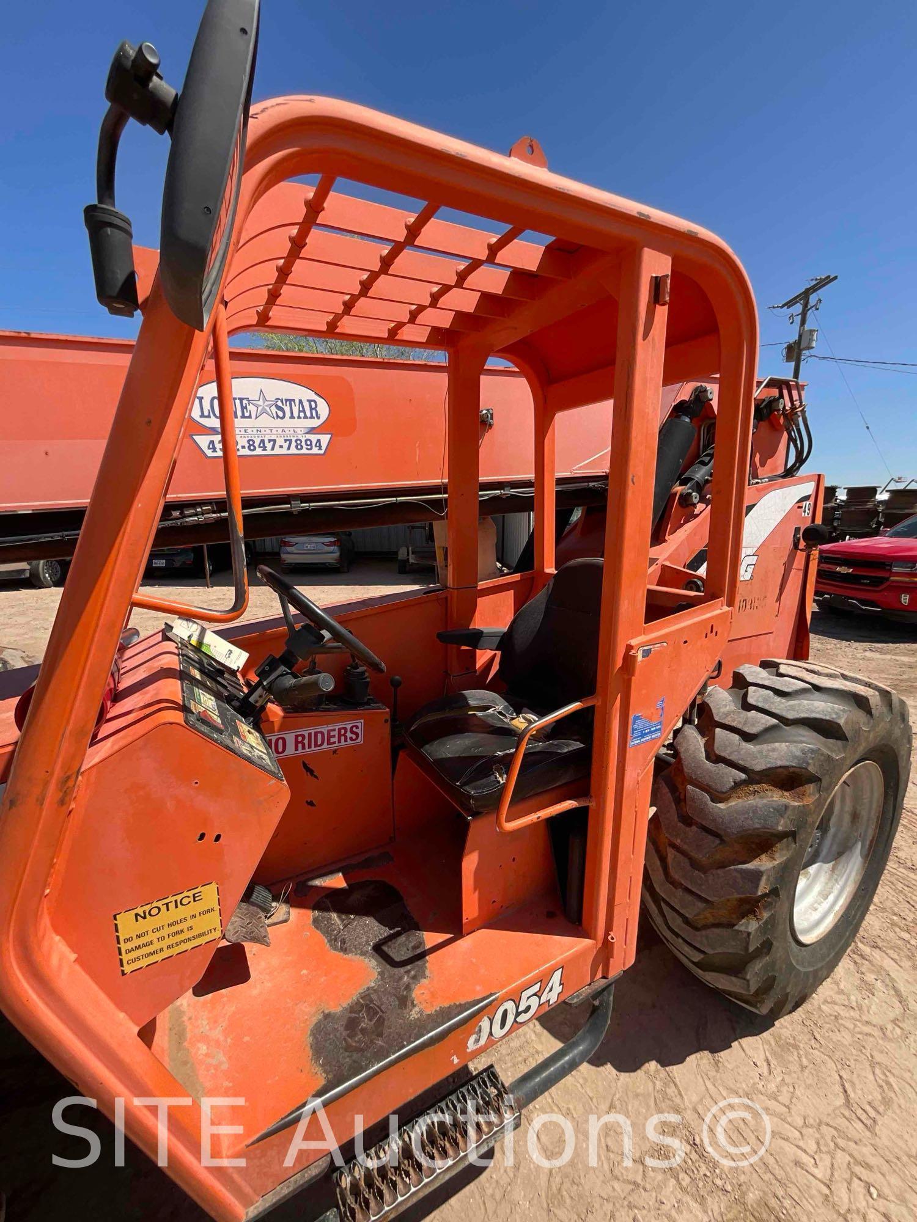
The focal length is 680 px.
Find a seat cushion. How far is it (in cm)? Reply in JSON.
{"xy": [490, 749], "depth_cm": 170.0}
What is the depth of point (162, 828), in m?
1.098
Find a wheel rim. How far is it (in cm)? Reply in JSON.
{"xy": [839, 853], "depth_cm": 193.3}
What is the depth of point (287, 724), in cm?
161.8
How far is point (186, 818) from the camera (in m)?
1.120
